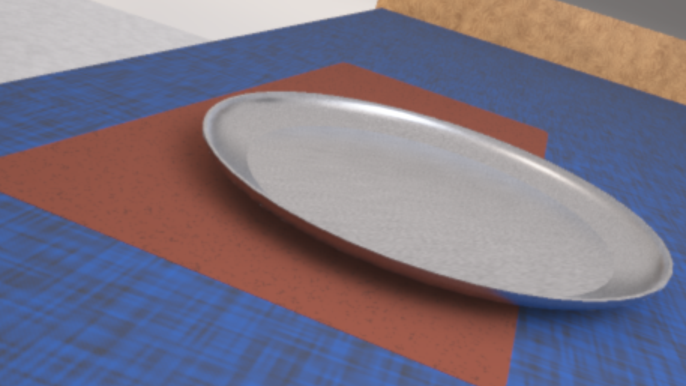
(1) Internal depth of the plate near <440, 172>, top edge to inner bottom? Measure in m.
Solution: 0.013
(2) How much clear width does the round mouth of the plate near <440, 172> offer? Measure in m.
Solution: 0.236
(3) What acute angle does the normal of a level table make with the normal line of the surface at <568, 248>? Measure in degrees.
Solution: 0
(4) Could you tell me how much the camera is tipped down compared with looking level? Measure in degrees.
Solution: 21
